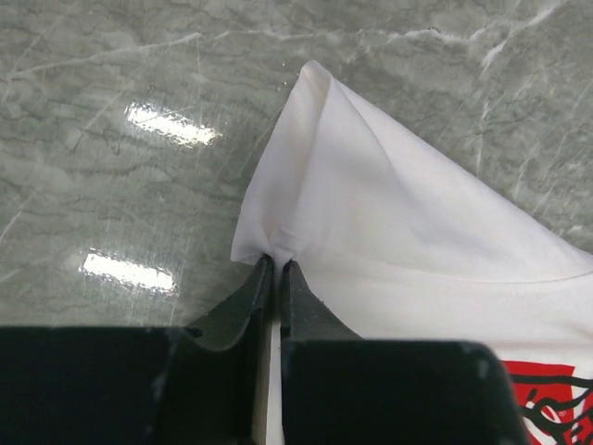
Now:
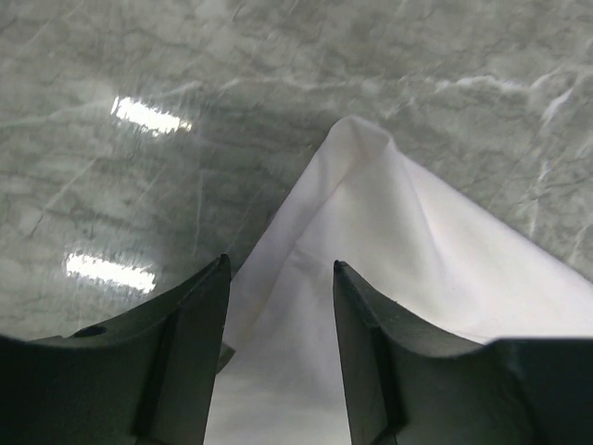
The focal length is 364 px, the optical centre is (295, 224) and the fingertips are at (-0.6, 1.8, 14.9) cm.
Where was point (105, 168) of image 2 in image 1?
[129, 99]
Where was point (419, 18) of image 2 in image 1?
out of view
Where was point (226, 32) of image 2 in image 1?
out of view
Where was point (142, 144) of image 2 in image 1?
[156, 81]
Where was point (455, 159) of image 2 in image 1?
[407, 98]
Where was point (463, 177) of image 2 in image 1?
[415, 113]
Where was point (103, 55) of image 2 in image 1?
[128, 12]
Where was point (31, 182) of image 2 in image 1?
[75, 108]
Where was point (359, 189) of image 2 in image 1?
[326, 120]
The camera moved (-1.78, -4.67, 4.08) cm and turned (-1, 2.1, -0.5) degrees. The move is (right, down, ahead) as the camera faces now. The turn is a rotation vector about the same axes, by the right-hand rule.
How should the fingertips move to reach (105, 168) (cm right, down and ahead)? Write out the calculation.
Match in image 1: (129, 99)
Lens distortion: small
Without the rotation = (129, 99) rotated by (1, -2.1, 0.5) degrees = (113, 88)
Parallax in y = 88 - 168 = -80 px
Pixels from centre = 88 - 224 = -136 px
Depth = (focal length * move down - pixels from centre * move ahead) / parallax = (364 * (-4.67) - (-136) * 4.08) / (-80) = (-1699.88 - (-554.88)) / (-80) = -1145 / (-80) = 14.3 cm
Right of the camera = (x - centre x) * depth / focal length = (105 - 295) * 14.3 / 364 = -7.5 cm
Down from the camera = (y - centre y) * depth / focal length = (168 - 224) * 14.3 / 364 = -2.2 cm
Offset = (right, down, depth) - fingertips = (-7.5, -2.2, 14.3) - (-0.6, 1.8, 14.9) = (-6.9, -4.0, -0.6) cm
Between the fingers? no
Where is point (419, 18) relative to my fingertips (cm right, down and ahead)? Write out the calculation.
Match in image 1: out of view, so can't triangulate
Depth by eye ≈ 15.6 cm
Right of the camera ≈ 5.4 cm
Down from the camera ≈ -9.0 cm
Offset = (right, down, depth) - fingertips = (5.4, -9.0, 15.6) - (-0.6, 1.8, 14.9) = (6.0, -10.8, 0.7) cm
Between the fingers? no
